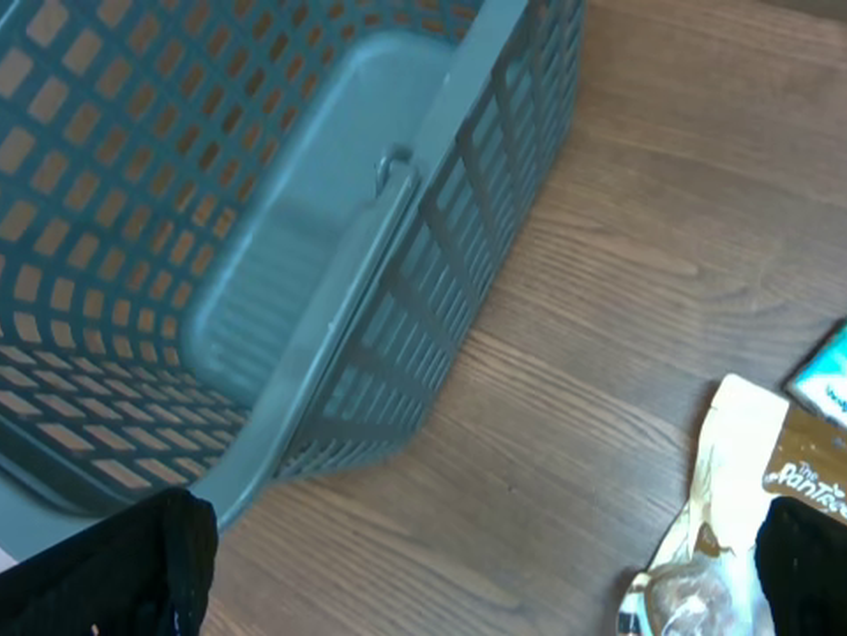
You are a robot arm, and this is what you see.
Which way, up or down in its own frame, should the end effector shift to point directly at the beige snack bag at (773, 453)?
down

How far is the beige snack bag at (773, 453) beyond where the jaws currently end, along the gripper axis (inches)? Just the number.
8.5

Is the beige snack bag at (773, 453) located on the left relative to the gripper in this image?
No

